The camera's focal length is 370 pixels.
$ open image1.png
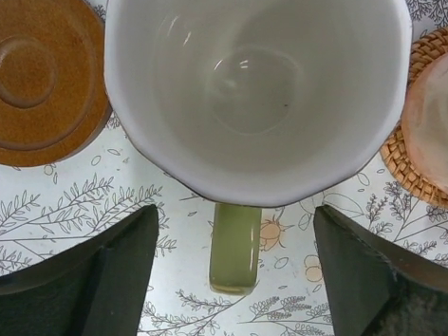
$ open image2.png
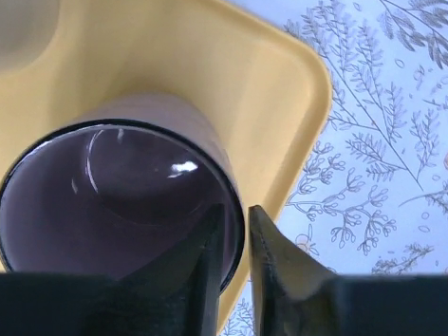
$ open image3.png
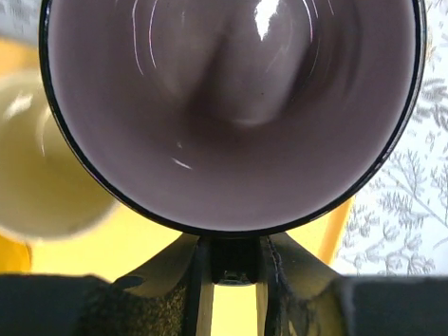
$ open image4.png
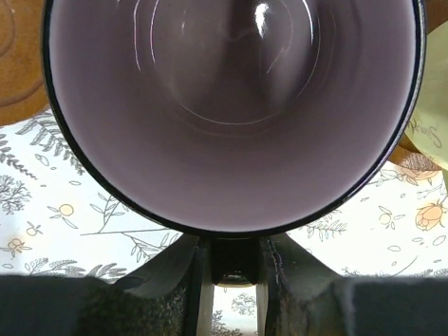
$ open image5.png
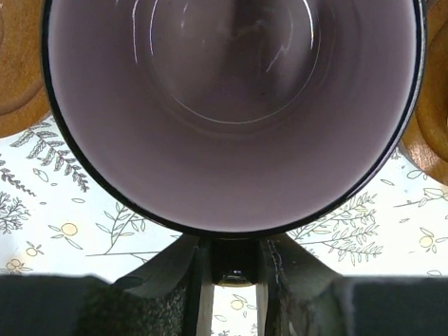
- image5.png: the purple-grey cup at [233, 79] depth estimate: 164 millimeters
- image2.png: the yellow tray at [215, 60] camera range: 211 millimeters
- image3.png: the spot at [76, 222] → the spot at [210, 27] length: 115 millimeters
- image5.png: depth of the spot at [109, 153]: 102 millimeters
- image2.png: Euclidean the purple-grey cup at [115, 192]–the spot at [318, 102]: 129 millimeters
